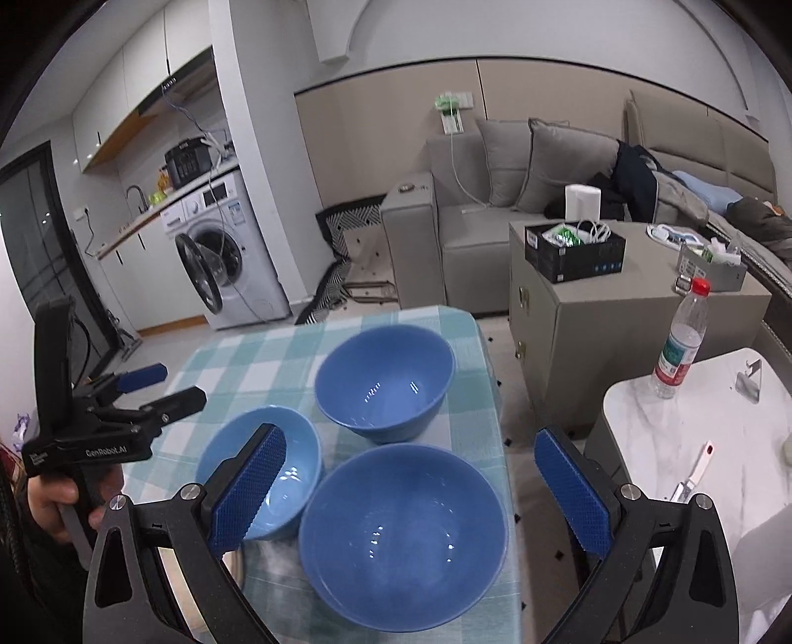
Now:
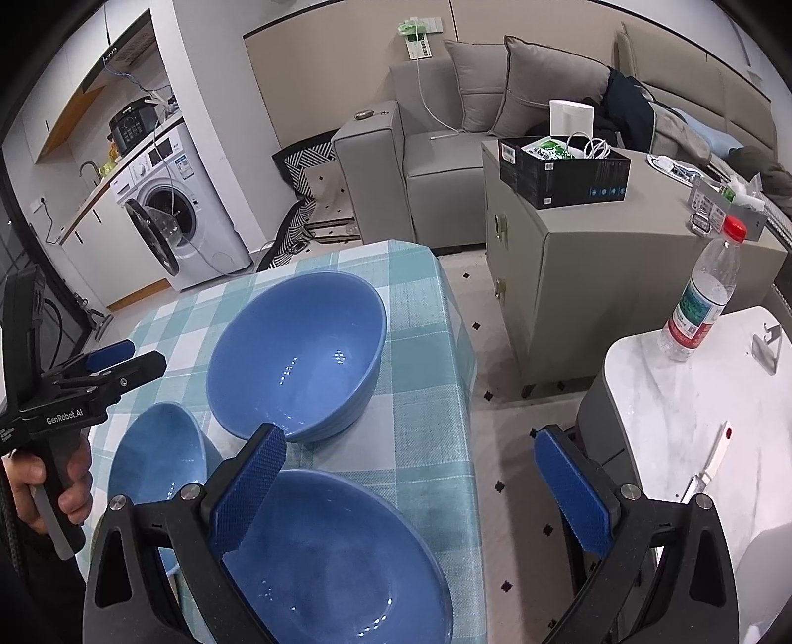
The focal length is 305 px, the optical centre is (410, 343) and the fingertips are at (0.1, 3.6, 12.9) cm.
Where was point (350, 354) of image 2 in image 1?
[422, 385]
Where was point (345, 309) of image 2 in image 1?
[420, 354]
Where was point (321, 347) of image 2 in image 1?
[394, 382]
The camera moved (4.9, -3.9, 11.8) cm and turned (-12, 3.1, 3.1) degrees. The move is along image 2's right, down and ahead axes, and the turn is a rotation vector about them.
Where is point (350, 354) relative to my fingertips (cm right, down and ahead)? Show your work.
In image 1: (422, 385)
Lens distortion: small
Without the rotation = (422, 385) rotated by (12, -3.1, -3.1) degrees = (406, 321)
Disparity in x = 406 - 350 = 56 px
Pixels from centre = 406 - 410 = -4 px
Depth = (focal length · move right - pixels from centre · move ahead) / disparity = (305 · 4.9 - (-4) · 11.8) / 56 = (1494.5 - (-47.2)) / 56 = 1541.7 / 56 = 27.5 cm
Right of the camera = (x - centre x) · depth / focal length = (350 - 410) · 27.5 / 305 = -5.4 cm
Down from the camera = (y - centre y) · depth / focal length = (354 - 343) · 27.5 / 305 = 1.0 cm
From the fingertips = (right, down, depth) - fingertips = (-5.4, 1.0, 27.5) - (0.1, 3.6, 12.9) = (-5.5, -2.6, 14.6) cm
Would closing now pinch that exact spot? no
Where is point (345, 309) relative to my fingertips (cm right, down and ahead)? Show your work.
In image 1: (420, 354)
Lens distortion: small
Without the rotation = (420, 354) rotated by (12, -3.1, -3.1) degrees = (402, 289)
Disparity in x = 402 - 345 = 57 px
Pixels from centre = 402 - 410 = -8 px
Depth = (focal length · move right - pixels from centre · move ahead) / disparity = (305 · 4.9 - (-8) · 11.8) / 57 = (1494.5 - (-94.4)) / 57 = 1588.9 / 57 = 27.9 cm
Right of the camera = (x - centre x) · depth / focal length = (345 - 410) · 27.9 / 305 = -5.9 cm
Down from the camera = (y - centre y) · depth / focal length = (309 - 343) · 27.9 / 305 = -3.1 cm
From the fingertips = (right, down, depth) - fingertips = (-5.9, -3.1, 27.9) - (0.1, 3.6, 12.9) = (-6.0, -6.7, 15.0) cm
Would closing now pinch that exact spot? no
